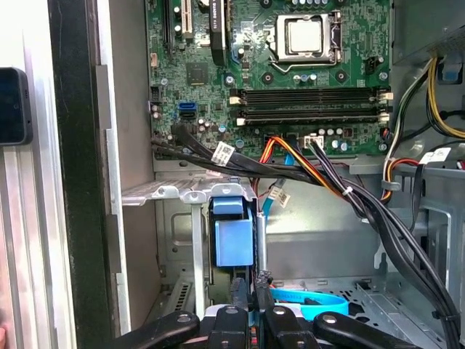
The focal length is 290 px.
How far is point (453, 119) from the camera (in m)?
0.304
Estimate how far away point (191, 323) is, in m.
0.104
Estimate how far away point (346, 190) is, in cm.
24.4
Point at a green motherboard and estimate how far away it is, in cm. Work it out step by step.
Pixel: (186, 76)
Opposite edges: (150, 78), (388, 78)
Size in pixels = 388 - 150 = 238 px
Actual size ≈ 24.2 cm
Depth = focal length · actual size / size in pixels = 290 · 24.2 / 238 = 29.5 cm
